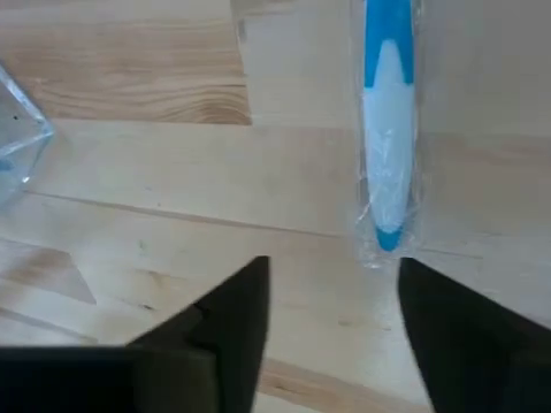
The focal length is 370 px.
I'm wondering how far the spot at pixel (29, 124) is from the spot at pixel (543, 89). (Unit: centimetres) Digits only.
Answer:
21.4
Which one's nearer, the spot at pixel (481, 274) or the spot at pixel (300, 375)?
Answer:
spot at pixel (481, 274)
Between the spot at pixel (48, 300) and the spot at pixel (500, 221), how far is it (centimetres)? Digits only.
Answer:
33.6
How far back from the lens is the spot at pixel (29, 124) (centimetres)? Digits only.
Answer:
19.0
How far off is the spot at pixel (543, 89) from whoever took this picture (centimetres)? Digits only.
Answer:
8.6
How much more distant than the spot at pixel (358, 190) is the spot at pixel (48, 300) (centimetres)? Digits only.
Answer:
18.9
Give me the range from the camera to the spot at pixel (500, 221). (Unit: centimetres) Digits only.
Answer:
10.8
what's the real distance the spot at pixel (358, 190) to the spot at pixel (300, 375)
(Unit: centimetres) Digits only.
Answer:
13.0
